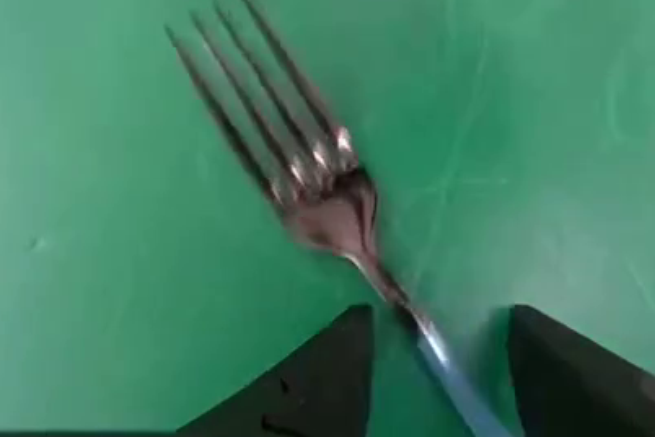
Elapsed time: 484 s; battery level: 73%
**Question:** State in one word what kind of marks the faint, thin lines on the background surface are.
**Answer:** Scratches

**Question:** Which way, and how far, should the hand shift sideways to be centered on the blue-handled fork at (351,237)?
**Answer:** 0.7 inches left

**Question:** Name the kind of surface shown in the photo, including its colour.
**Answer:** A smooth green surface

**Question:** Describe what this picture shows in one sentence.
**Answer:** A metal fork with four tines lies on a green surface, with two black gripper fingers on either side of its handle.

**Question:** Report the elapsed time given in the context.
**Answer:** The elapsed time is 484 s.

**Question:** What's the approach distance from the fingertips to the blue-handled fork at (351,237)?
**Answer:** 0.3 inches

